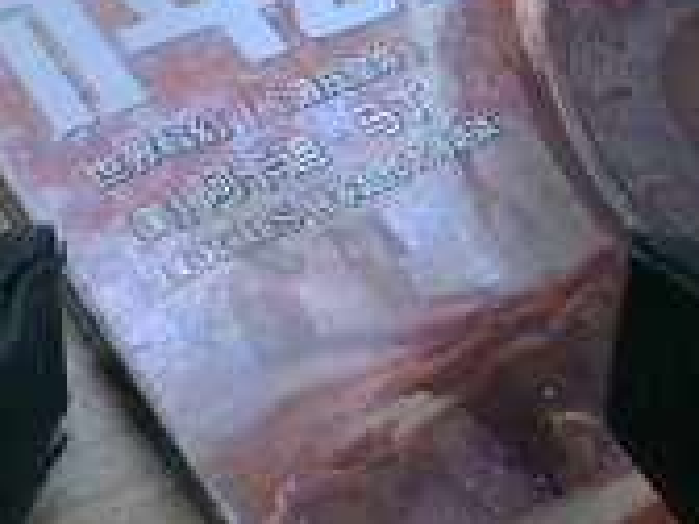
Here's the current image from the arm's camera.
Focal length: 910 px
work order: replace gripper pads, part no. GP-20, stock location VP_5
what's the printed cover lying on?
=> a wooden-looking surface
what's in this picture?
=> a close-up, slightly blurry view of a reddish printed cover with chinese text and painted artwork, lying on a wooden-looking surface with dark gripper fingers at both sides.
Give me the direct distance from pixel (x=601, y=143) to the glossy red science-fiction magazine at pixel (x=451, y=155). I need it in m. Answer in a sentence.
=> It comes to 0.025 m.
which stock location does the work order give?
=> the stock location is VP_5.
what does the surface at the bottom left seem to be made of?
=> it looks like light-coloured wood.
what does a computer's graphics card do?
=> it processes and renders images so they can be shown on a screen.
